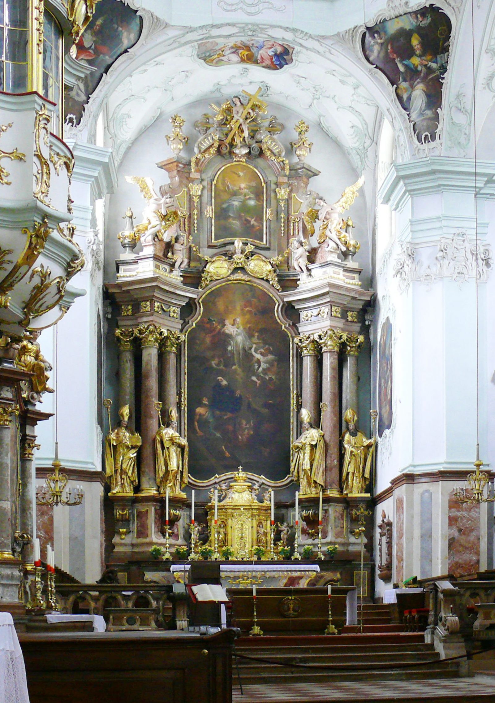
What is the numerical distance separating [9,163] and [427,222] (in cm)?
1108

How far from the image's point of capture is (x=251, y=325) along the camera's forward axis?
24.2 meters

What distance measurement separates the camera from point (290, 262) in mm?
24578

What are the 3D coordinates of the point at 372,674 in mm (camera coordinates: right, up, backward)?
(1496, -3849, -14570)

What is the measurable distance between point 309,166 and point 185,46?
12.4ft

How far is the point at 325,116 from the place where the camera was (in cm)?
2486

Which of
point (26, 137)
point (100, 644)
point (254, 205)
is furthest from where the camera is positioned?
point (254, 205)

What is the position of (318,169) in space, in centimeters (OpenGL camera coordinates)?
(147, 378, -2536)

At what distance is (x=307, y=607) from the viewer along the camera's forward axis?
17391mm

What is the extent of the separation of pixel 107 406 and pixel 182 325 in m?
2.26

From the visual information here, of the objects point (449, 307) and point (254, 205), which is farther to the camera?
point (254, 205)

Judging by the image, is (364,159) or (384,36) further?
(364,159)

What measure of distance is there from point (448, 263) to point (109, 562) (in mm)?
7986

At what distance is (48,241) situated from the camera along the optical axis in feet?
38.4

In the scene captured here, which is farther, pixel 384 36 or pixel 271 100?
pixel 271 100

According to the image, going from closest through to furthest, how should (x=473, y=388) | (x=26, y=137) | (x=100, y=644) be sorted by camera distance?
(x=100, y=644) < (x=26, y=137) < (x=473, y=388)

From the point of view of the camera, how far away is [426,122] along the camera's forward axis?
21234 mm

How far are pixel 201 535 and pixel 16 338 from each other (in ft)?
36.9

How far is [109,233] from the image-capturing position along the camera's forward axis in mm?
24438

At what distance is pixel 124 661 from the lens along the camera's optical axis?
353 inches

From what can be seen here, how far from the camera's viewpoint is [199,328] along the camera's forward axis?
24156 mm

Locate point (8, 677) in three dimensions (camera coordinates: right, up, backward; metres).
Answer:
(-1.52, -2.07, -7.77)

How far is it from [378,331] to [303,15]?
618cm
